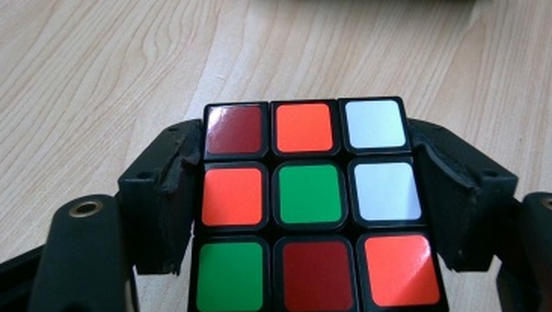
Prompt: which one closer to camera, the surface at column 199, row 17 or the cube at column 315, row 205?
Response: The cube at column 315, row 205.

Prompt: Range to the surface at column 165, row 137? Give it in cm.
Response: Approx. 9.1 centimetres.

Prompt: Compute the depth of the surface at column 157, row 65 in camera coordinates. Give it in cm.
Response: Approx. 17.3 centimetres.

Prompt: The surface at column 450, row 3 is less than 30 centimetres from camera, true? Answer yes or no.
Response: Yes.

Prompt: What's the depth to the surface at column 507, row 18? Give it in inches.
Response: Approx. 6.9 inches.

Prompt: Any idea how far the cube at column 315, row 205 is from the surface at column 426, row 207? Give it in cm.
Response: Approx. 2.9 centimetres.

